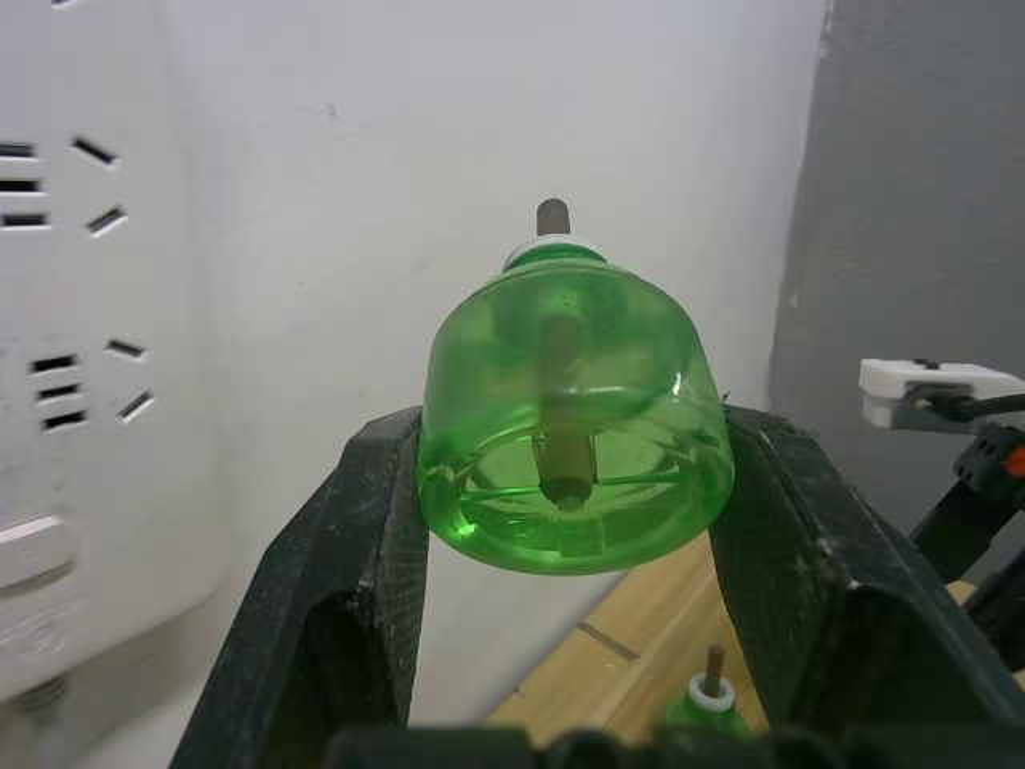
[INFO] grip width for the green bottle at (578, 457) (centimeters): 5
